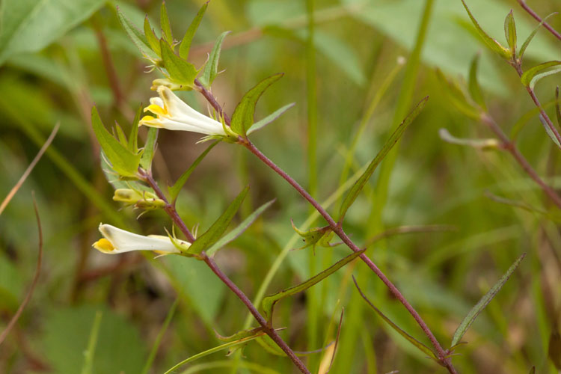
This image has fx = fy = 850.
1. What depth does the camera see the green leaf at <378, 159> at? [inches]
4.4 inches
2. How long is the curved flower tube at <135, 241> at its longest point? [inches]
0.5 inches
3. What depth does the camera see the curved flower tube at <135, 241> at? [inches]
4.7 inches
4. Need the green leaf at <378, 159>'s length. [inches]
0.8 inches
